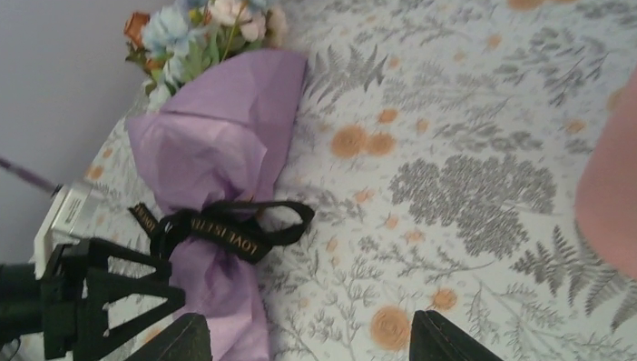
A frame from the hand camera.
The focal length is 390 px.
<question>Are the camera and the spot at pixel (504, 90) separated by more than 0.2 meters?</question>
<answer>Yes.</answer>
